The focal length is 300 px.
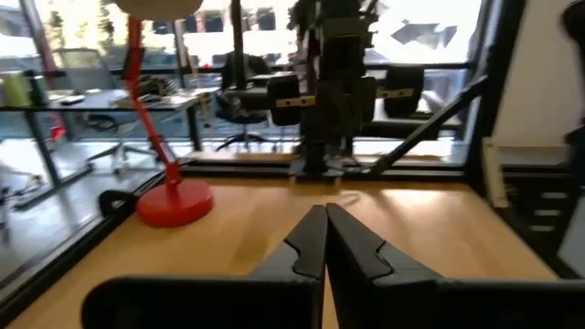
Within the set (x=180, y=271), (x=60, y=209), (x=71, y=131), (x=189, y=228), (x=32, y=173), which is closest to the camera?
(x=180, y=271)

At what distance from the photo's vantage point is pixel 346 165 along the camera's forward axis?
738 millimetres

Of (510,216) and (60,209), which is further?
(60,209)

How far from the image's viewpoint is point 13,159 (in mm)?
2776

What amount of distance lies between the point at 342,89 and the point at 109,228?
0.475 metres

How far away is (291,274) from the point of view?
5.9 centimetres

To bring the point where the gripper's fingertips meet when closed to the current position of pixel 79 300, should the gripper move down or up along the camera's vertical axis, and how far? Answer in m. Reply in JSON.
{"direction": "down", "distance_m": 0.157}

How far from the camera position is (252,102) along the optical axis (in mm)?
1007

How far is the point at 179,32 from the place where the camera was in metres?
2.938

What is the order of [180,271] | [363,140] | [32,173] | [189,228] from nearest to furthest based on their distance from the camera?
[180,271], [189,228], [363,140], [32,173]

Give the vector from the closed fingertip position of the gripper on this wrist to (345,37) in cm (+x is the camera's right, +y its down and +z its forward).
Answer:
(4.7, -16.7, 22.8)

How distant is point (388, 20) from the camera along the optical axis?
2.734 m

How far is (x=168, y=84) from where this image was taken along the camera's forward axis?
2070 millimetres

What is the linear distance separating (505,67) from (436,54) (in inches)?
100.05

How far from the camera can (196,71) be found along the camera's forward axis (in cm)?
309.4

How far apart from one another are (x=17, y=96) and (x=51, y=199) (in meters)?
0.854

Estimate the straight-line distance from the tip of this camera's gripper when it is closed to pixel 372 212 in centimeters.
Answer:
49.5

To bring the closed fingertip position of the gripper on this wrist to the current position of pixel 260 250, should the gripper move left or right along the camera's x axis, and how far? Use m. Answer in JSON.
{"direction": "left", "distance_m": 0.066}

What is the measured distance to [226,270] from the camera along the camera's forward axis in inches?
17.27

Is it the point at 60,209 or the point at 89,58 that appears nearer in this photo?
the point at 60,209

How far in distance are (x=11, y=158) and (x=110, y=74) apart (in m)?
1.230

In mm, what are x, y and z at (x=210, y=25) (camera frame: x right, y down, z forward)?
(-852, -1433, 2965)

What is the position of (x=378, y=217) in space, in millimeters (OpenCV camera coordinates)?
(159, 96, 562)

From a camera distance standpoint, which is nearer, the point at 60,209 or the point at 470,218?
the point at 470,218

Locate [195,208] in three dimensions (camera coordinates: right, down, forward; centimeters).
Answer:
(-19.1, 7.9, 56.4)

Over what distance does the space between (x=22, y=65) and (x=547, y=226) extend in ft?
14.126
